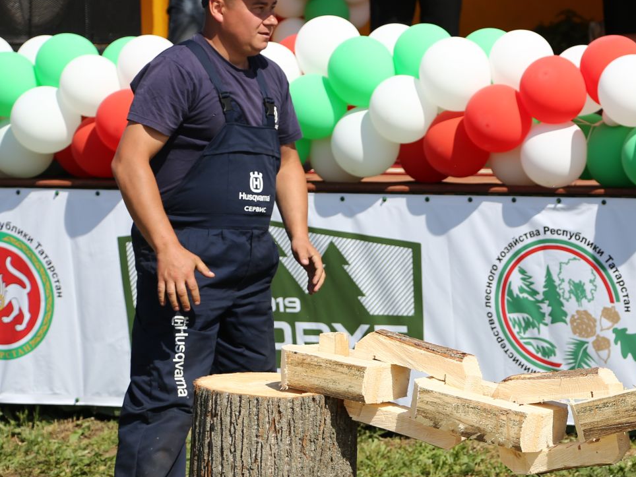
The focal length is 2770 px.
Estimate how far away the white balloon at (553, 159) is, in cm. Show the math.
Opposite edges: (553, 124), (553, 188)
Real size: about 27.9 cm
Apparent size = 188 - 124 = 64 px
Distance from the camera = focal length * real size / apparent size = 2770 * 27.9 / 64 = 1207.5 cm
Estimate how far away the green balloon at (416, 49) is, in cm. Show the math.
Opposite edges: (434, 24), (395, 73)
Real size: about 28.8 cm
Apparent size = sqrt((434 - 395)^2 + (73 - 24)^2) = 63 px
Distance from the camera = focal length * real size / apparent size = 2770 * 28.8 / 63 = 1266.3 cm
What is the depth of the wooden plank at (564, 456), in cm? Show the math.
Opposite edges: (502, 462), (630, 447)
Real size: about 38.2 cm
Apparent size = sqrt((630 - 502)^2 + (462 - 447)^2) = 129 px
Distance from the camera = focal length * real size / apparent size = 2770 * 38.2 / 129 = 820.3 cm
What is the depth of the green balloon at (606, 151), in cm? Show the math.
Opposite edges: (608, 125), (608, 187)
Real size: about 27.5 cm
Apparent size = 187 - 125 = 62 px
Distance from the camera = focal length * real size / apparent size = 2770 * 27.5 / 62 = 1228.6 cm
